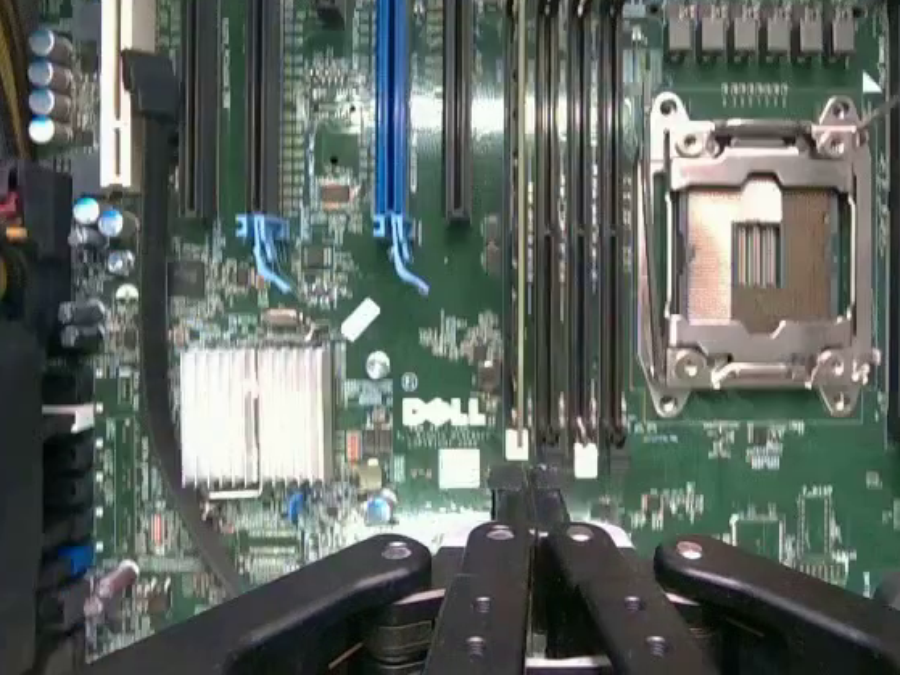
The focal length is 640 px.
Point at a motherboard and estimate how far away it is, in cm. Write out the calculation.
Location: (519, 184)
Endpoints: (75, 279), (890, 267)
Size in the image = sqrt((890 - 75)^2 + (279 - 267)^2) = 815 px
Physical size ≈ 26.3 cm
Depth = focal length * physical size / size in the image = 640 * 26.3 / 815 = 20.7 cm
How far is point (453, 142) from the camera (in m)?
0.199
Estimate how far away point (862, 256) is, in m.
0.203
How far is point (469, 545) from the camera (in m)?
0.106
